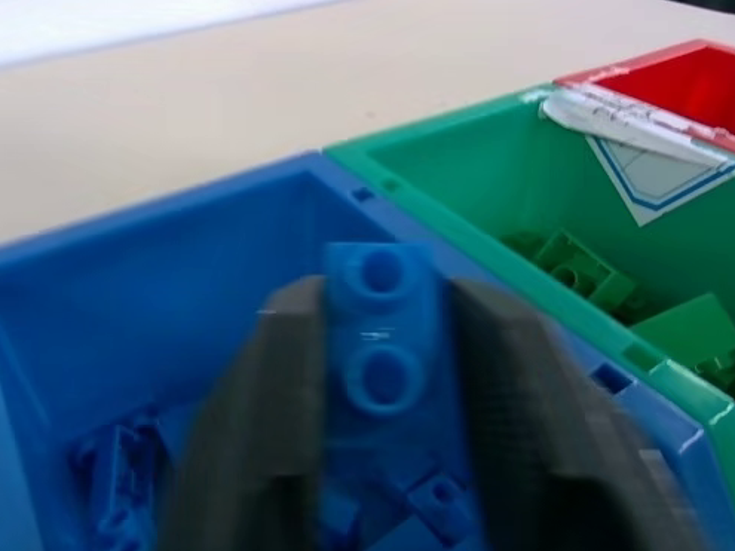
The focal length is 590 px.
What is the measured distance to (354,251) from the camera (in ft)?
0.302

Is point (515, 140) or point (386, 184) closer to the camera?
point (386, 184)

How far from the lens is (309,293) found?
0.286ft

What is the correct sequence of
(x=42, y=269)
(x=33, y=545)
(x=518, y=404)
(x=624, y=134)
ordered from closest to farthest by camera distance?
(x=518, y=404) < (x=33, y=545) < (x=42, y=269) < (x=624, y=134)

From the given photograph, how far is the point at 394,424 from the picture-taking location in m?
0.089

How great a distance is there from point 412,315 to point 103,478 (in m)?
0.131

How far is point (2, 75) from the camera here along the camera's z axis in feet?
1.514

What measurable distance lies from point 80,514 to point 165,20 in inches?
18.27

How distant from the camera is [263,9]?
0.558 metres

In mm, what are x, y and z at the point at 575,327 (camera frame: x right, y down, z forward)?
(48, 12, 138)

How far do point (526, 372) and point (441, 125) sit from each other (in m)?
0.176

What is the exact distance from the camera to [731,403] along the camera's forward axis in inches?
4.72

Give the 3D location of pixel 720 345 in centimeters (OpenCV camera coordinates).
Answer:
(12.5, 2.5, 21.1)

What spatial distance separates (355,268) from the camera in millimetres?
90

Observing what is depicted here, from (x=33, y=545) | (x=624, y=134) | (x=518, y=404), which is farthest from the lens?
(x=624, y=134)

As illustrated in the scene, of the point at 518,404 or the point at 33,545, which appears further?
the point at 33,545

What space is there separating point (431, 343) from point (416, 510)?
9.2 centimetres

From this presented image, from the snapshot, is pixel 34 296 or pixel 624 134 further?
pixel 624 134

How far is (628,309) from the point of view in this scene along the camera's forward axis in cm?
23.8

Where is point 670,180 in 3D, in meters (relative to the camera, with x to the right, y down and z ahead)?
(0.119, -0.037, 0.231)

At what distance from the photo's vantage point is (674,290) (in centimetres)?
23.7

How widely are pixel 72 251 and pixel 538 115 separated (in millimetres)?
195

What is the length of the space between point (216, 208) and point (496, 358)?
12.2 cm
